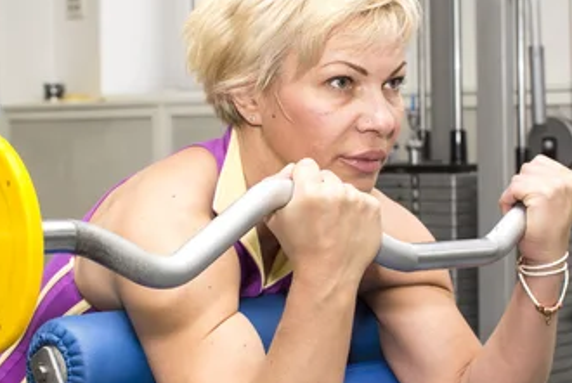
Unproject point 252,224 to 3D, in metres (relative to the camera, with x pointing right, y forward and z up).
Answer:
(-0.03, 1.16, -0.03)

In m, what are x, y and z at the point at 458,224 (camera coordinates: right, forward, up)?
(0.39, 2.94, -0.07)

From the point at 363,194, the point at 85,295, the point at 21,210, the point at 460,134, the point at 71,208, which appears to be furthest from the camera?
the point at 71,208

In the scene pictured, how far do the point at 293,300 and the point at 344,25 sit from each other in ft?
1.07

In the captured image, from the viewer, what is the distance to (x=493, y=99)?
2.81 m

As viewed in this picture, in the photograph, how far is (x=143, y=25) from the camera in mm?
5287

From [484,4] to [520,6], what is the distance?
1.14ft

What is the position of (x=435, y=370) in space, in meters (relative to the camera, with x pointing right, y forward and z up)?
(0.17, 1.51, -0.21)

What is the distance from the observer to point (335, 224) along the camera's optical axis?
1213mm

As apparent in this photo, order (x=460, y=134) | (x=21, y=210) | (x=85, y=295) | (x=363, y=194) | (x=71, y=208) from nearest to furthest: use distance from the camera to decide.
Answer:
1. (x=21, y=210)
2. (x=363, y=194)
3. (x=85, y=295)
4. (x=460, y=134)
5. (x=71, y=208)

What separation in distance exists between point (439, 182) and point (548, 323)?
153 centimetres

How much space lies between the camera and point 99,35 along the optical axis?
520cm

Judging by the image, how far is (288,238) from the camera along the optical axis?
1.23 m

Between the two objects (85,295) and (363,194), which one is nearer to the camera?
(363,194)

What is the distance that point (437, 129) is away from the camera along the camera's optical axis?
3.35 metres

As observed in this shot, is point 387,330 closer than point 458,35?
Yes

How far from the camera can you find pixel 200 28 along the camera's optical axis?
1477 mm

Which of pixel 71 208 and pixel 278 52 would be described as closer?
pixel 278 52

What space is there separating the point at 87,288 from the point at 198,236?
35 cm

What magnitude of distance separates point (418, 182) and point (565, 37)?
92 centimetres

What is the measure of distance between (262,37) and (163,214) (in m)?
0.22

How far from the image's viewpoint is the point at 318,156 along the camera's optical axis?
1.44 meters

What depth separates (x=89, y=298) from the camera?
1.47m
